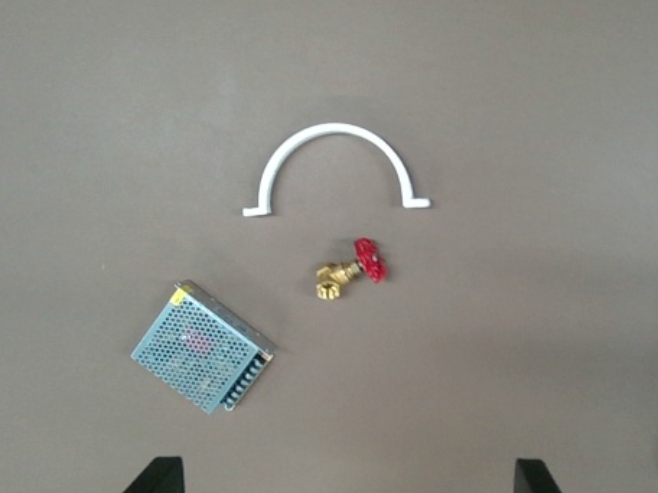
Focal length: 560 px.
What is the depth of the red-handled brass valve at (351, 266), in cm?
61.9
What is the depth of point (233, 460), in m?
0.669
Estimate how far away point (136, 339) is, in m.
0.651
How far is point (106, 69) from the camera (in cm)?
60.6
